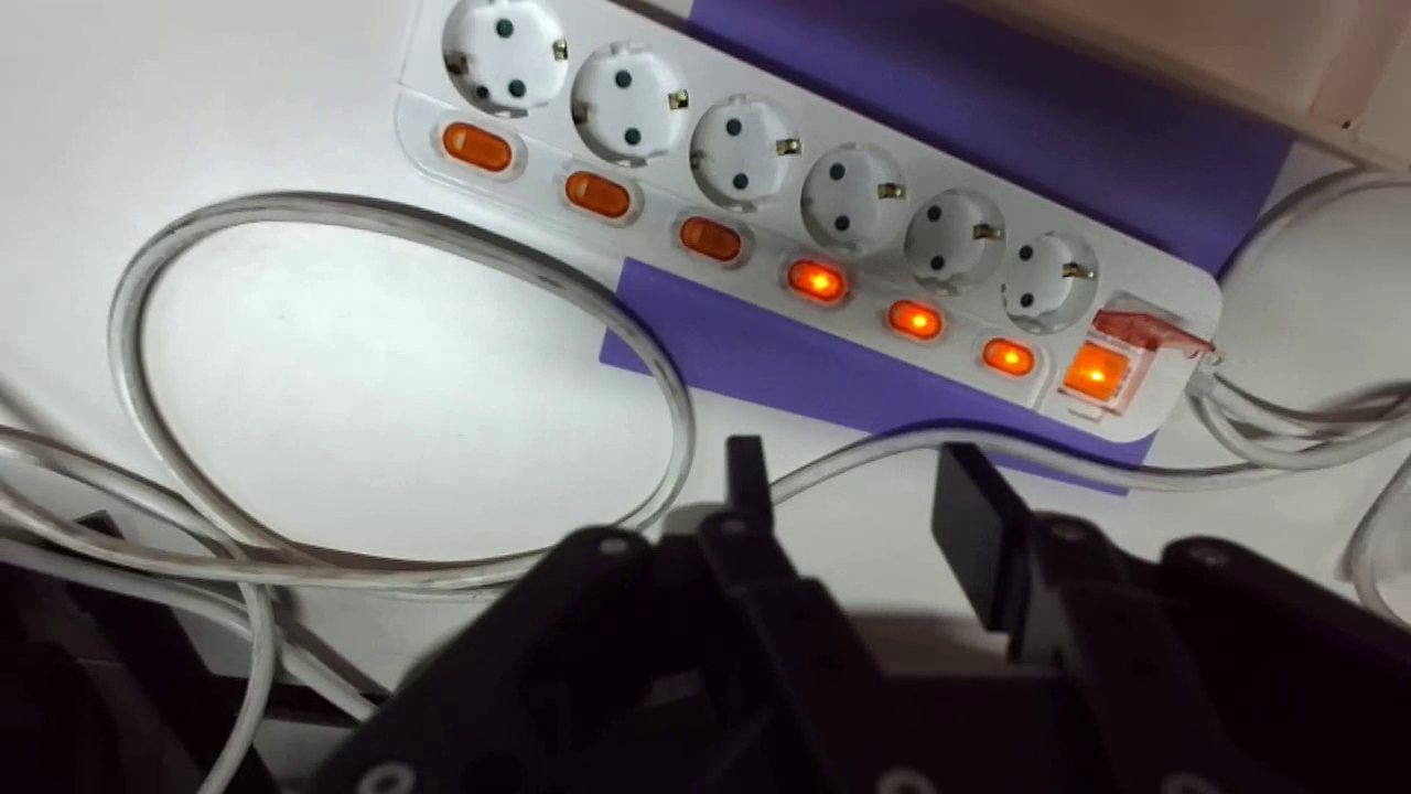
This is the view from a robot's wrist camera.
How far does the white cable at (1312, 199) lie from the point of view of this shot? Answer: About 0.348 m.
